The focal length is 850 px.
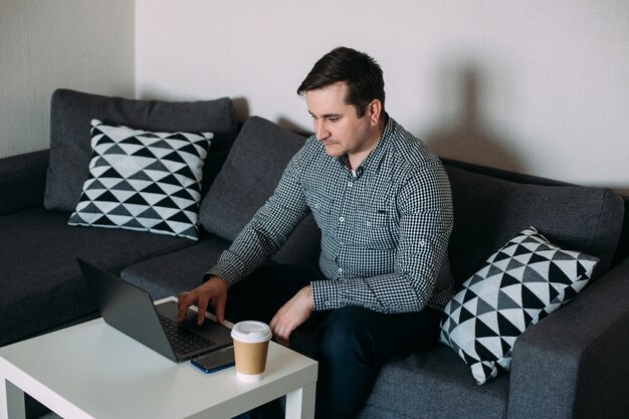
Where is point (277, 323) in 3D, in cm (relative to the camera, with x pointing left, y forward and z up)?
(9, 211, -28)

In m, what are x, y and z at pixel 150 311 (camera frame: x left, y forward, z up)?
(0.34, 1.78, -0.21)

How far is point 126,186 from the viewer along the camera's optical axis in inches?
117

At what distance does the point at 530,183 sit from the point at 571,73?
0.34 m

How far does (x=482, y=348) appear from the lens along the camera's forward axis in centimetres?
207

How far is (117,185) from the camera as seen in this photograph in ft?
9.73

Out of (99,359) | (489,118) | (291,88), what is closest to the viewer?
(99,359)

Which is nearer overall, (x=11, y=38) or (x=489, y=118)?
(x=489, y=118)

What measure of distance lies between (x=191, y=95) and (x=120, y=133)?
0.56m

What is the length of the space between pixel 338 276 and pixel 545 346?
669mm

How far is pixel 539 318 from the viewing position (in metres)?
2.07

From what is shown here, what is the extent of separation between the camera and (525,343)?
74.9 inches

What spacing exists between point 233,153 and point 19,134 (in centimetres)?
93

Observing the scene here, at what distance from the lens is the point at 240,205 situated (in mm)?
2898

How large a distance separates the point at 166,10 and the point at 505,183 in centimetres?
177

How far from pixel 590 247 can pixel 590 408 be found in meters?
0.48

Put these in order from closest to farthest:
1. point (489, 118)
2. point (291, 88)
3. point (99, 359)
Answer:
point (99, 359), point (489, 118), point (291, 88)

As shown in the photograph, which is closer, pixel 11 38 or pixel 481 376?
pixel 481 376

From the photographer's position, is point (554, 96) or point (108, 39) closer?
point (554, 96)

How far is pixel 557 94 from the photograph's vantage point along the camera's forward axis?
255cm

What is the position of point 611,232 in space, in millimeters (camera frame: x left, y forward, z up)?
(-787, 2262, -61)

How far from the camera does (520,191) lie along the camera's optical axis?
7.91 ft

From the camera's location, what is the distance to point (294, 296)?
2137 millimetres
